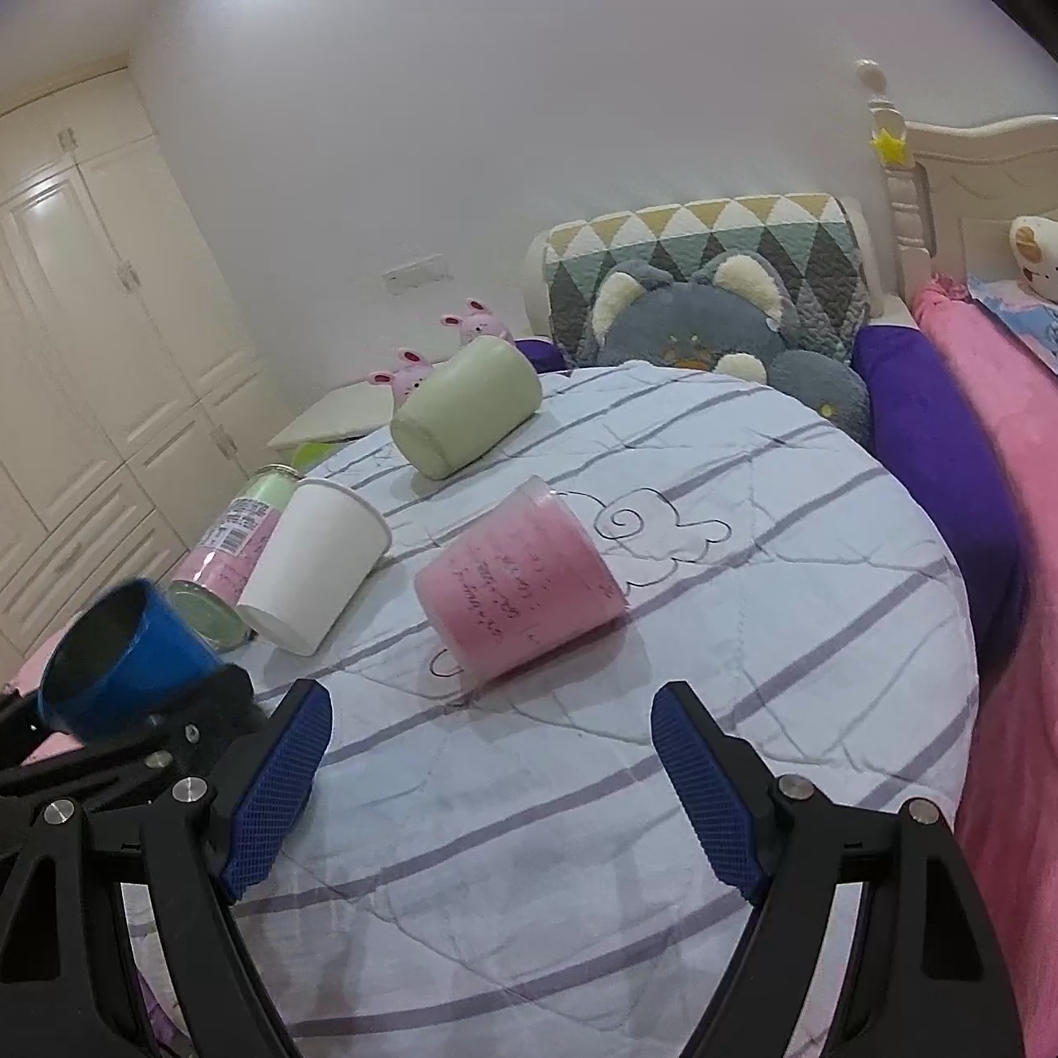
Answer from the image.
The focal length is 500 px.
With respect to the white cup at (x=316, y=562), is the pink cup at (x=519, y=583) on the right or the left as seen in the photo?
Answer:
Right.
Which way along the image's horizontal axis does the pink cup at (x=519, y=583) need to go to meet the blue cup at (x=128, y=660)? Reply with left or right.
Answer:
Left.
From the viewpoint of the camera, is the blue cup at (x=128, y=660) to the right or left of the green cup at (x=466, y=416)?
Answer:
Left.
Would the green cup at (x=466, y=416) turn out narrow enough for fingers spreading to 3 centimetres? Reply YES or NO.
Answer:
NO.
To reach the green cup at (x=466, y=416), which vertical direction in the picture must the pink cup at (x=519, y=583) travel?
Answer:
Up.
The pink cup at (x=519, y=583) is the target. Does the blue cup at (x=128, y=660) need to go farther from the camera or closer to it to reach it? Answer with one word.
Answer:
Farther.
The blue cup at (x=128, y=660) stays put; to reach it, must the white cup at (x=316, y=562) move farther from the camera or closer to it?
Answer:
Closer.
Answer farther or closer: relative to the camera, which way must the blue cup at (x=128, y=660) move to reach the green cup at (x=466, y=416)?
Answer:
Farther.
